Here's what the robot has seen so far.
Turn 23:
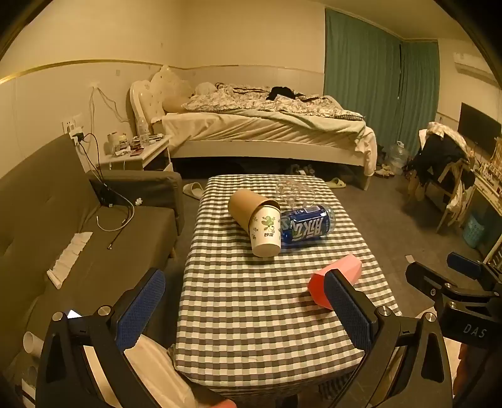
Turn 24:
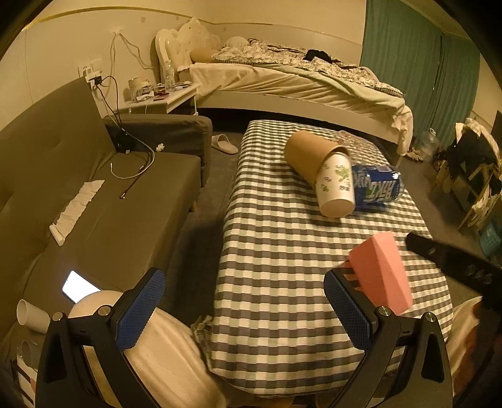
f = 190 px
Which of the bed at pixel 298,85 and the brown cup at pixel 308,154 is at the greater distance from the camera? the bed
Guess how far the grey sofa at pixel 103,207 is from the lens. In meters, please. 0.54 metres
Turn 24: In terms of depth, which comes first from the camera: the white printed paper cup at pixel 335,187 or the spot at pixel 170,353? the spot at pixel 170,353
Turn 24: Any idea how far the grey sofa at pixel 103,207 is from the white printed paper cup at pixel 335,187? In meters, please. 0.68 metres
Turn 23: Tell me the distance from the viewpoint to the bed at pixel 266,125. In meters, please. 1.37 metres
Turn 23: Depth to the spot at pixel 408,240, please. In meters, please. 1.08 metres
